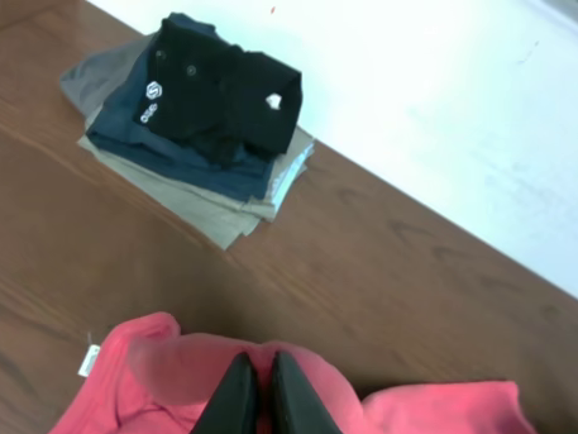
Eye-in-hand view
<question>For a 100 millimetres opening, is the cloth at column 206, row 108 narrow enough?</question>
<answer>Nope.</answer>
